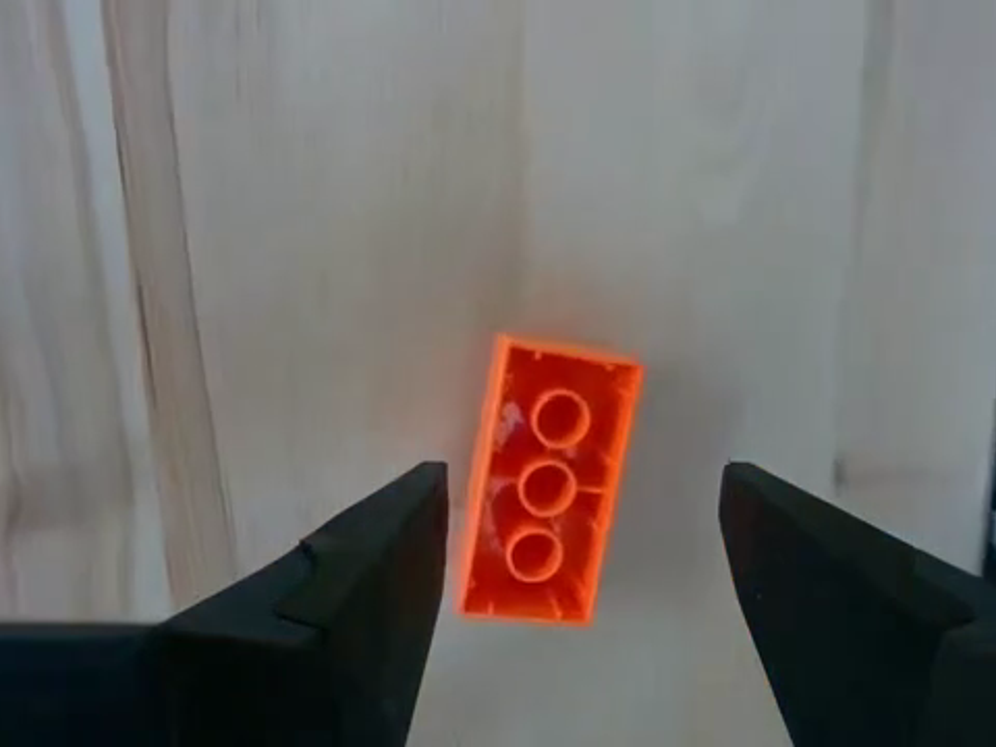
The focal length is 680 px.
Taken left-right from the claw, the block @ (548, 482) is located 7mm to the left.
